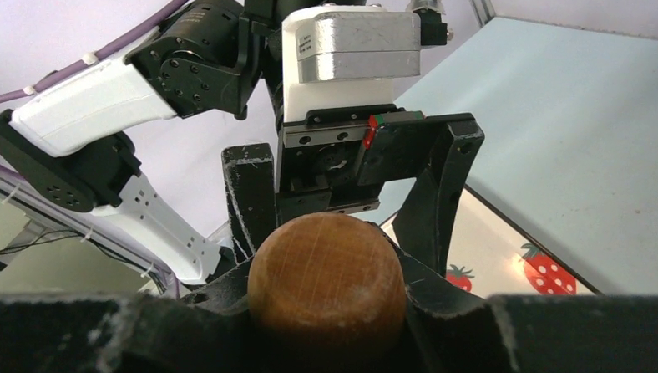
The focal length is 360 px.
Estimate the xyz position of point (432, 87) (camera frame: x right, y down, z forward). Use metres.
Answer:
(0.225, -0.214, 0.772)

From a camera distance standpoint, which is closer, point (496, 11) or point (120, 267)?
point (496, 11)

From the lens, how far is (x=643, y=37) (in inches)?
21.43

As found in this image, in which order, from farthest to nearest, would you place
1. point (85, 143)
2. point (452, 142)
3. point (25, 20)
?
point (25, 20)
point (85, 143)
point (452, 142)

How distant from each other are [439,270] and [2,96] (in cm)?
43.8

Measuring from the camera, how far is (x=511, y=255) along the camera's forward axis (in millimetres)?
442

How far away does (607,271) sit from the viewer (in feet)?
1.23

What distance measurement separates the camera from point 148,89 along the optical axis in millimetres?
263

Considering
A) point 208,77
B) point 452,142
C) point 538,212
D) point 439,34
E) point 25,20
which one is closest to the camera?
point 439,34

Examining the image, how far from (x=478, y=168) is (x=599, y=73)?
0.752 ft

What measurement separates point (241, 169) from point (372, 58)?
0.235ft

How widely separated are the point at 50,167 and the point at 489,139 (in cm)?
59.0

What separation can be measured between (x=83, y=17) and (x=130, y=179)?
0.39 m

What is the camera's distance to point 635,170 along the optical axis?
0.42m

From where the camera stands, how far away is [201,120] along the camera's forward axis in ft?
2.58

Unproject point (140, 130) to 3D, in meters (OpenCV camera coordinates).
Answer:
(-0.396, -0.119, 0.756)

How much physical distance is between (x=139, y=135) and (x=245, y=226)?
0.70 metres

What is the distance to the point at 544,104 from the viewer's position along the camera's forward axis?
563 millimetres

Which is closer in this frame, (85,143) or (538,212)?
(85,143)

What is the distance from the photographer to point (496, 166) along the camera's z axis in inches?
21.48

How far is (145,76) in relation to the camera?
0.844 feet

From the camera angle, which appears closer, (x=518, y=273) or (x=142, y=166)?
(x=518, y=273)

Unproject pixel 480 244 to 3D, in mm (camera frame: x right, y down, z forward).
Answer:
(202, 77, 475)
